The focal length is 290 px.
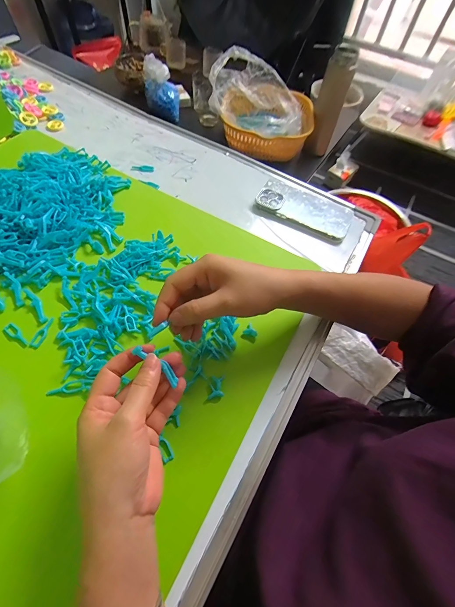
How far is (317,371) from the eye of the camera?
0.56 m

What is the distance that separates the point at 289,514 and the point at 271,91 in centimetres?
85.2

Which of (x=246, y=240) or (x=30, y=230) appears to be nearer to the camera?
(x=30, y=230)

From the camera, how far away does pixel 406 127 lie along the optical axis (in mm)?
1050

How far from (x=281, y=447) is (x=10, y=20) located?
159.1cm

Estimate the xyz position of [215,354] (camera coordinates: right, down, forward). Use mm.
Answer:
(-14, 62, 345)

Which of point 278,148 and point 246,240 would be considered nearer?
point 246,240

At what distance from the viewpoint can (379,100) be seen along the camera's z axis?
112.1 centimetres

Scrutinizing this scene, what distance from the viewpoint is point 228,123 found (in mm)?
632

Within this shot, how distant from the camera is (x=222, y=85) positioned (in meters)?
0.68

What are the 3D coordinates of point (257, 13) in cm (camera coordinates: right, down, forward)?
(12.5, -120.2, 118.9)

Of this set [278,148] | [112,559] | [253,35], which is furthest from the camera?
[253,35]

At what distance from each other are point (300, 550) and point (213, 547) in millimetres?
79

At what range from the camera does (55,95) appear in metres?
0.59

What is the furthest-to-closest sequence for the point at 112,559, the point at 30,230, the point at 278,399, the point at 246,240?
1. the point at 246,240
2. the point at 30,230
3. the point at 278,399
4. the point at 112,559

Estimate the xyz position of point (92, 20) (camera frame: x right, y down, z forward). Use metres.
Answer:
(-0.537, -1.121, 1.137)

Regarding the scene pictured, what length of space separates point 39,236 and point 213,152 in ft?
1.13

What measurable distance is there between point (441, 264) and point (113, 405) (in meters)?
1.23

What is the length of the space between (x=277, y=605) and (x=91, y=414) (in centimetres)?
21.4

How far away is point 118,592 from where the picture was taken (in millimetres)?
176

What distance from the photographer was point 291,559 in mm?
256

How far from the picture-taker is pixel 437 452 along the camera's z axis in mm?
228
